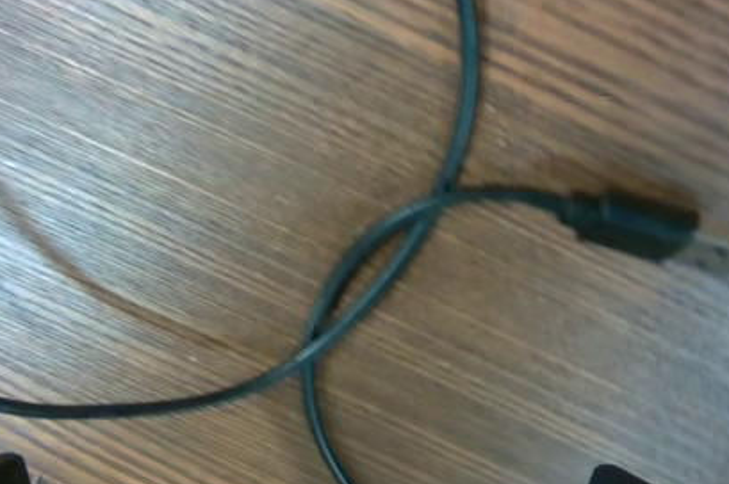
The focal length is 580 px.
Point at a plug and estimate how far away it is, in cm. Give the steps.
Pixel: (656, 230)
Endpoints: (655, 259), (670, 202)
Size in the image = sqrt((670 - 655)^2 + (259 - 202)^2) = 59 px
Actual size ≈ 1.2 cm
Distance from the camera = focal length * actual size / size in the image = 580 * 1.2 / 59 = 11.8 cm
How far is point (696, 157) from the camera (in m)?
0.111
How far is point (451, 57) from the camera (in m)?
0.112
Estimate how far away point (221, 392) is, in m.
0.154
